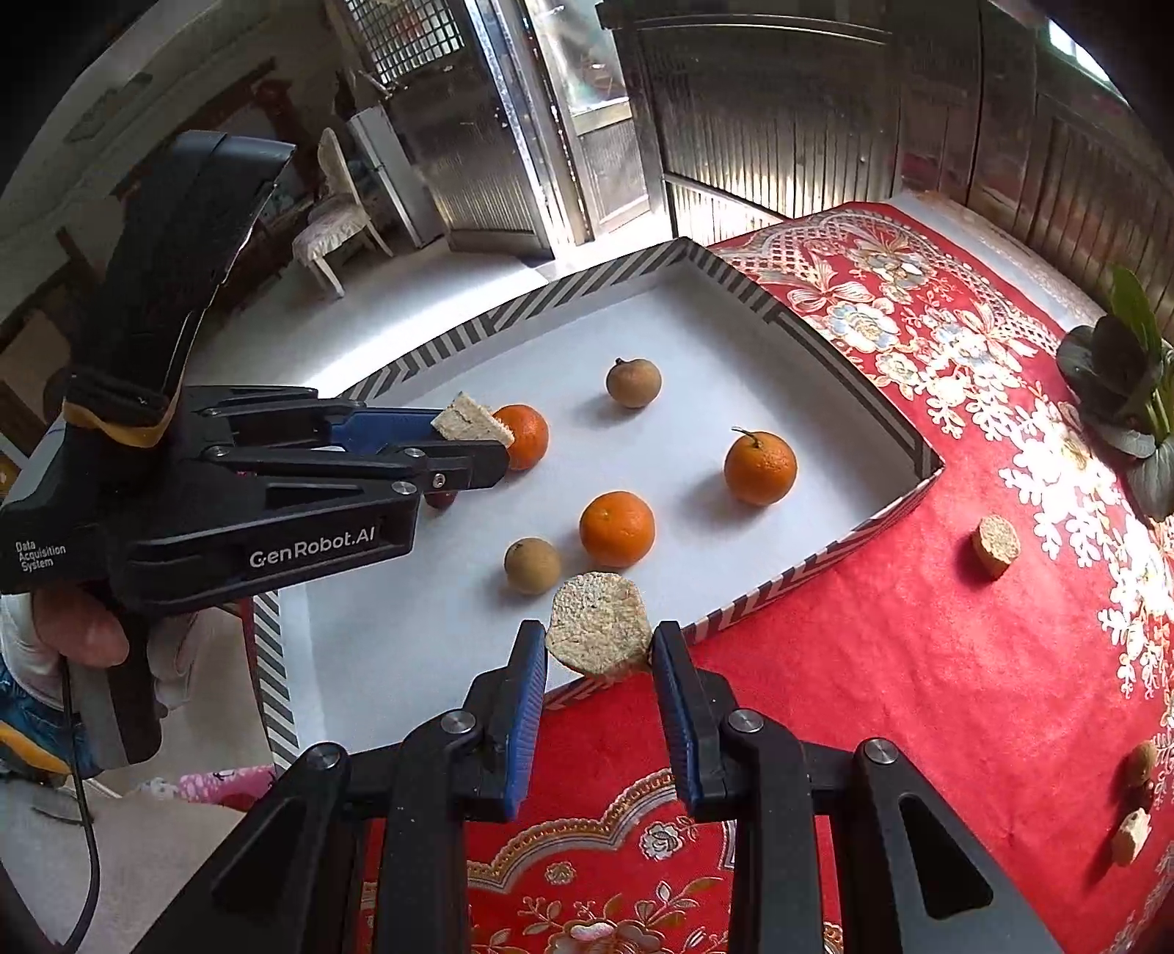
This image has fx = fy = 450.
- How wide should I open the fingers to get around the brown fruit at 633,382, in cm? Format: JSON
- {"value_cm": 2.8}
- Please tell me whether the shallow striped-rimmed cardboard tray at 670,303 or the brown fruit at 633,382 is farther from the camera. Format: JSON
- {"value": "shallow striped-rimmed cardboard tray"}
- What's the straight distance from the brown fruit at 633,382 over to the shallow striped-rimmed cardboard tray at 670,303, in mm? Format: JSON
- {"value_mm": 100}
